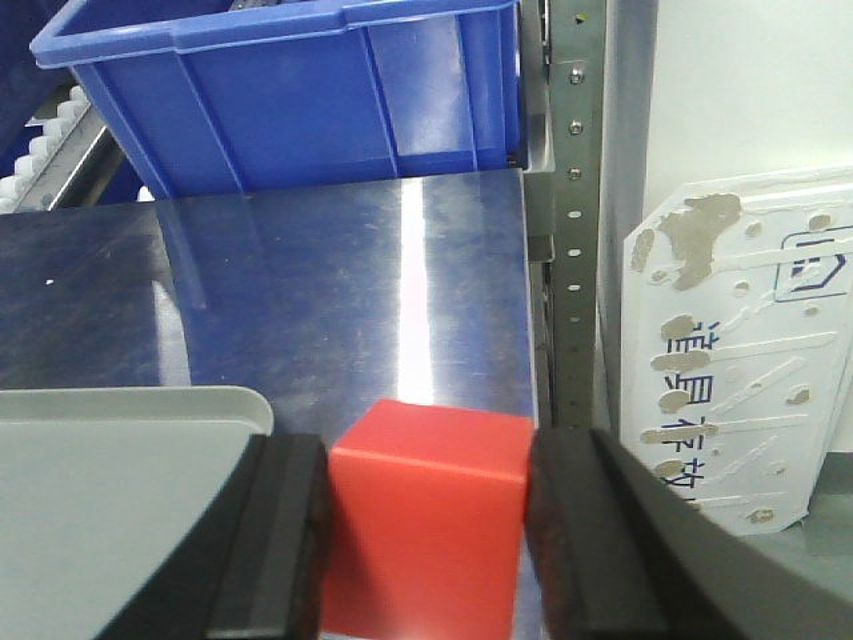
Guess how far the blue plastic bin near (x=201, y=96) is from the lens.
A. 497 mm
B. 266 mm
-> A
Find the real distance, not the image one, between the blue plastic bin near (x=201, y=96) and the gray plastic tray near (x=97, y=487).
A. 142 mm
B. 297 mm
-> B
